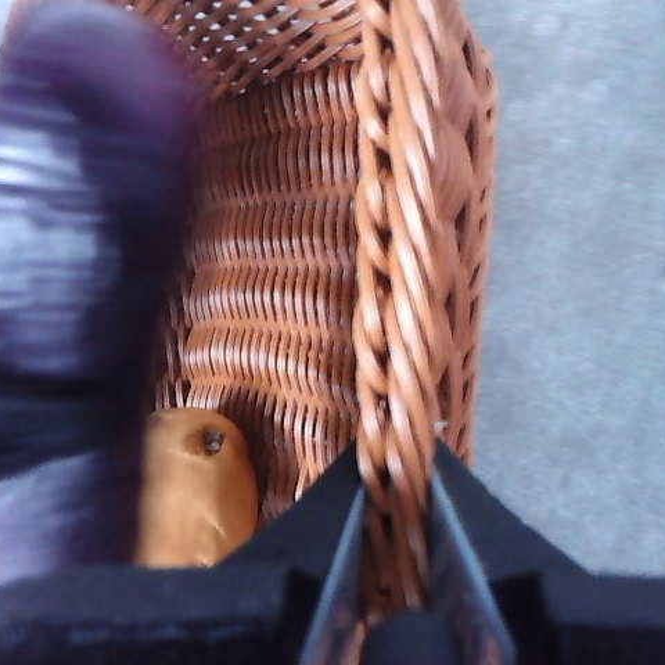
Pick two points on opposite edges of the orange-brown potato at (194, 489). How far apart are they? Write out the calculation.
Physical span ≈ 3.6 cm
Edges: (142, 485), (258, 494)
Span in pixels = √((258 - 142)² + (494 - 485)²) = 116 px
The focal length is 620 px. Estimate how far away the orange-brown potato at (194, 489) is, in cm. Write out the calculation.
Distance from the camera = focal length · physical span / span in pixels = 620 · 3.6 / 116 = 19.2 cm
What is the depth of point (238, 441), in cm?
21.0
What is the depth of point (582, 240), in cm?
25.9
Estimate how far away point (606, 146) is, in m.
0.260
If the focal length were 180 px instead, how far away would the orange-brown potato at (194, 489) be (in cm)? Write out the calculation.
Distance from the camera = focal length · physical span / span in pixels = 180 · 3.6 / 116 = 5.6 cm
